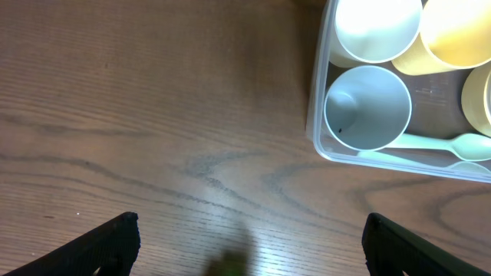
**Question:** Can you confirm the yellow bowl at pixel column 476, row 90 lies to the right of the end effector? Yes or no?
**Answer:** yes

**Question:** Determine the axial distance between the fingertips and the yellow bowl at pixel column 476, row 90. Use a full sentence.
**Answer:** The remaining forward travel before the fingers are even with the yellow bowl at pixel column 476, row 90 is 19.6 cm.

